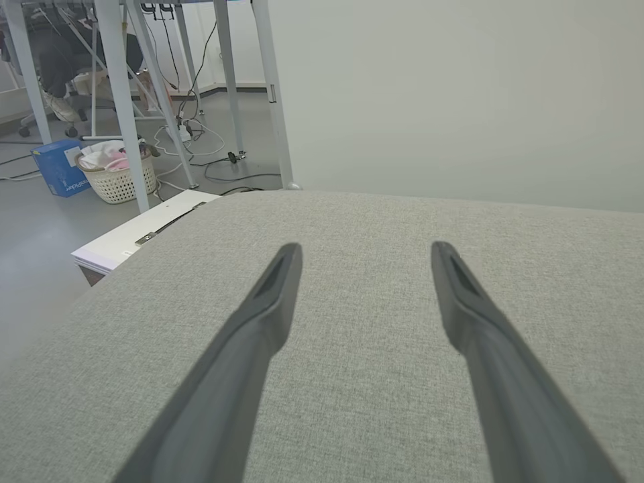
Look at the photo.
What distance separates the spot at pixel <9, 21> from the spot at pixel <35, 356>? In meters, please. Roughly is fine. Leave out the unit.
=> 1.5
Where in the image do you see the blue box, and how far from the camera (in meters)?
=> <58, 168>, 1.4 m
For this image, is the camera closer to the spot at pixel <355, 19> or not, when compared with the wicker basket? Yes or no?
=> Yes.
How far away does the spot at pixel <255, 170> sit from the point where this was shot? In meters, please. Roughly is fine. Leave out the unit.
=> 1.5
